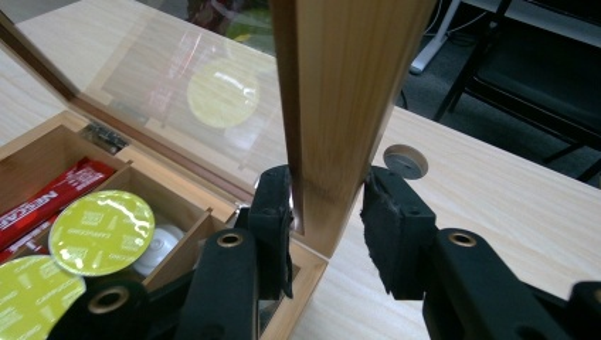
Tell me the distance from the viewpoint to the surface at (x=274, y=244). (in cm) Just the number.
7.3
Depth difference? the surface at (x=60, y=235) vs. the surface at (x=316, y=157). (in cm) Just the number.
9.3
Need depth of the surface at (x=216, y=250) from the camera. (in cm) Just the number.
6.5
